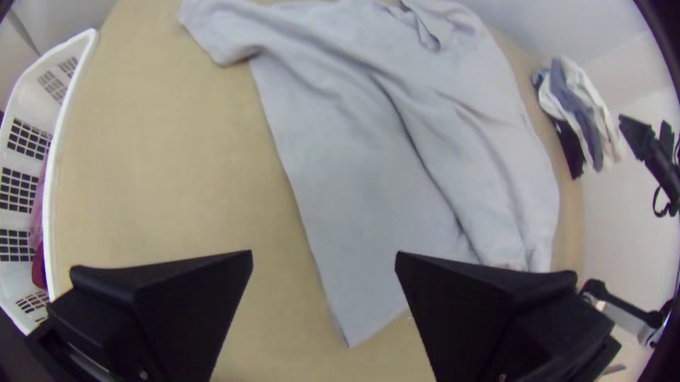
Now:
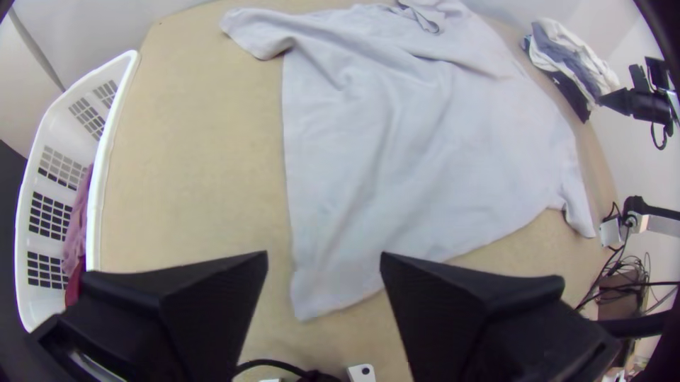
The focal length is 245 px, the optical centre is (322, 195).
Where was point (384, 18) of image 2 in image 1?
[376, 22]
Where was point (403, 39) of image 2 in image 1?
[390, 56]
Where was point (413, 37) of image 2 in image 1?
[404, 54]
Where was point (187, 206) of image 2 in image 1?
[121, 238]
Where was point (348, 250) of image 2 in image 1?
[259, 309]
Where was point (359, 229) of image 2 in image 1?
[272, 292]
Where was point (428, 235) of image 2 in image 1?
[344, 306]
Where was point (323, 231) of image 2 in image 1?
hidden
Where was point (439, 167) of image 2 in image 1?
[377, 236]
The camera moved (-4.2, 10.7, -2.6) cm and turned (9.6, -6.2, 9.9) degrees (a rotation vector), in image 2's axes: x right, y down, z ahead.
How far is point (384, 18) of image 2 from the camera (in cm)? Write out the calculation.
Match in image 1: (376, 22)
Lens distortion: too large to triangulate
Depth by eye ≈ 36.6 cm
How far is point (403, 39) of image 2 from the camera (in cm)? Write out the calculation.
Match in image 1: (390, 56)
Lens distortion: too large to triangulate
Depth by eye ≈ 34.7 cm
